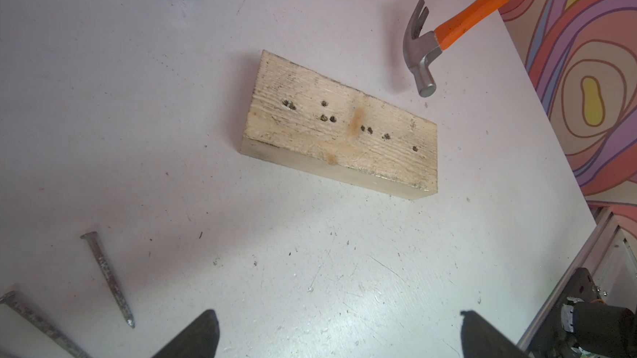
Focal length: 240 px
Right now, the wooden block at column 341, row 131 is 16 cm from the gripper tips.
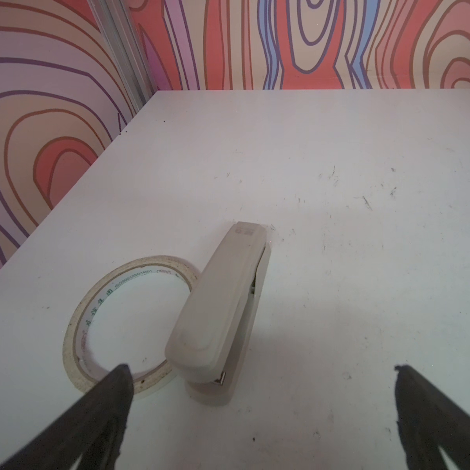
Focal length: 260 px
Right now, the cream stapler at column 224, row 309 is 5 cm from the gripper tips.
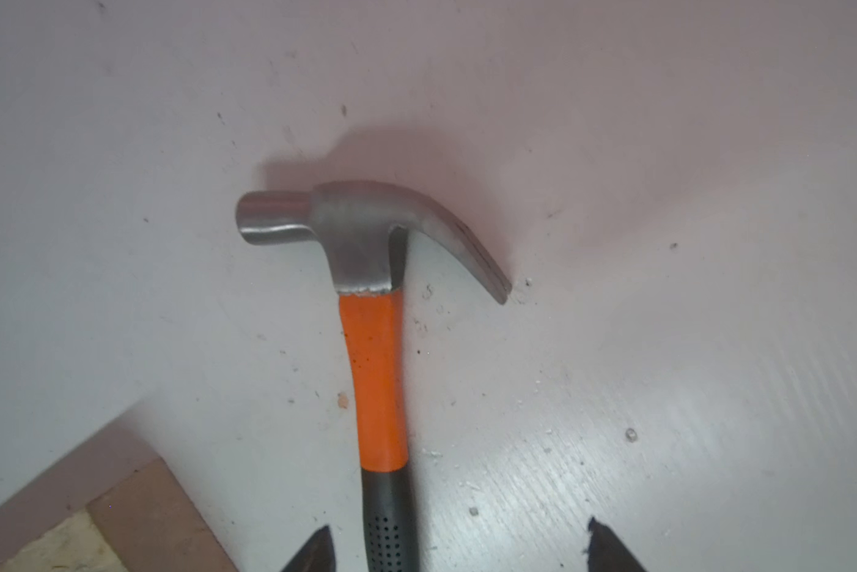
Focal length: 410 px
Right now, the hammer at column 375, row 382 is 9 cm from the gripper tips.
